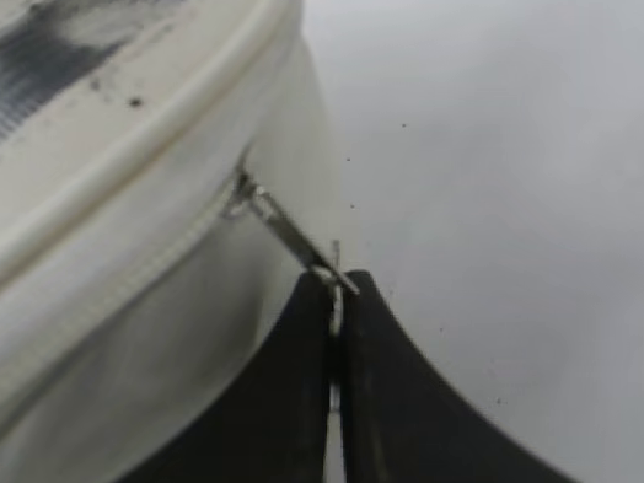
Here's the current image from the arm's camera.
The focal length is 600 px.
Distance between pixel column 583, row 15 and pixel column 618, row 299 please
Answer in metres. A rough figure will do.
0.09 m
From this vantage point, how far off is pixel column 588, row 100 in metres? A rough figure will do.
0.18 m
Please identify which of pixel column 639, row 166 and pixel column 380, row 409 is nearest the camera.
pixel column 380, row 409
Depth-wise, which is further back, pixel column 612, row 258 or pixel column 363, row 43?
pixel column 363, row 43
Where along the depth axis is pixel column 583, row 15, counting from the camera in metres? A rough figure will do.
0.18 m
